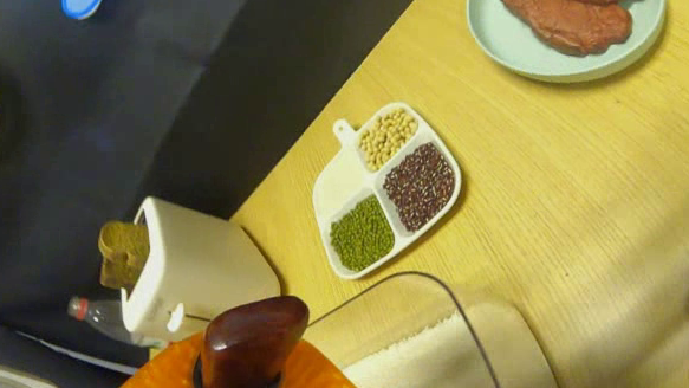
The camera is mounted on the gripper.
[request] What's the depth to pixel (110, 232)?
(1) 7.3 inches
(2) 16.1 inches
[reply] (2)
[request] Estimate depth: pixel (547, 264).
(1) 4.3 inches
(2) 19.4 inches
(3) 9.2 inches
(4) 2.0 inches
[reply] (3)
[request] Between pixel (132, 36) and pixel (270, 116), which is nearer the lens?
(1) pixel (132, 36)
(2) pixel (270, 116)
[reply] (1)
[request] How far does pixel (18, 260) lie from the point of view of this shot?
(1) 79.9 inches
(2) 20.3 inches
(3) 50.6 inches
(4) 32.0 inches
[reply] (2)
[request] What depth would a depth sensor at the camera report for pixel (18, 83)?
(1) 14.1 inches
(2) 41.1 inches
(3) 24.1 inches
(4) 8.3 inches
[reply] (1)
